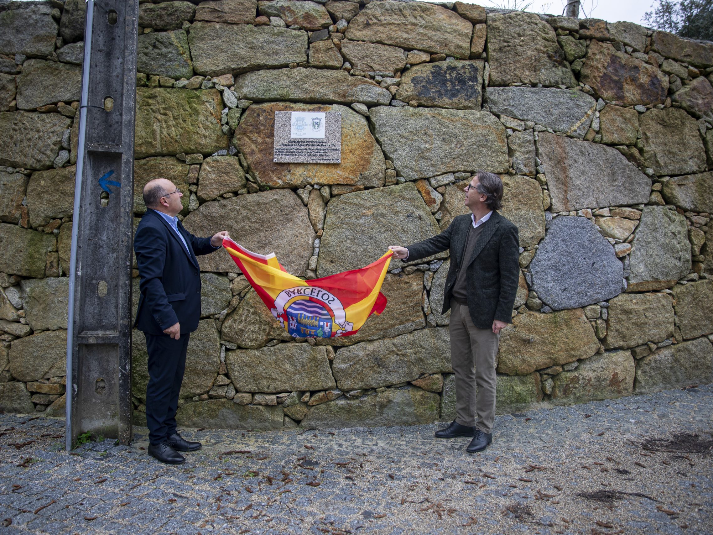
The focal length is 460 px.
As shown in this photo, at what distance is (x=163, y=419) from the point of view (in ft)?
10.0

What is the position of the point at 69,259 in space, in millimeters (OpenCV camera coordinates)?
(-2355, -69, 3716)

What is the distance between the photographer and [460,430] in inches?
139

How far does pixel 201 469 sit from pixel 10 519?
100 cm

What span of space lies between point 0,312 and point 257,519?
293 centimetres

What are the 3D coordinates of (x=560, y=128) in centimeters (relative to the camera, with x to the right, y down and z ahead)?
(179, -122, 413)

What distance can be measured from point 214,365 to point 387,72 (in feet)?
9.17

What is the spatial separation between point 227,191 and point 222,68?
3.24ft

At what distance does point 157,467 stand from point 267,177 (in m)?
2.22

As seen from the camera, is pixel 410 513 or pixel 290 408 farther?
pixel 290 408

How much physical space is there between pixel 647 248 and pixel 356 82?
3027 millimetres

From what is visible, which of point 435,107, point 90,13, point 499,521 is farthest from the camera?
point 435,107

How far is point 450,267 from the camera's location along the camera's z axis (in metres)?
3.54

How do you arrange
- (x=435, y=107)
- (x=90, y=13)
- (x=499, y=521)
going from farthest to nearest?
1. (x=435, y=107)
2. (x=90, y=13)
3. (x=499, y=521)

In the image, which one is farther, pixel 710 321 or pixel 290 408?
pixel 710 321

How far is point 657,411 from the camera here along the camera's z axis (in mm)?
3950

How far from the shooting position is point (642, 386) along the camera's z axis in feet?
14.3

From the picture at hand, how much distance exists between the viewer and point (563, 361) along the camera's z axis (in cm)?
409

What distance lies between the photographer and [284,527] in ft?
7.68

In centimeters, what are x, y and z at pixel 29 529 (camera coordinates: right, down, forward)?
(-162, 130, 224)

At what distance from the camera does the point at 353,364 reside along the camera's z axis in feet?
12.4

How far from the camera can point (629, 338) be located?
4.28 meters

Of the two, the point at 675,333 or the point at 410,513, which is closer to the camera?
the point at 410,513
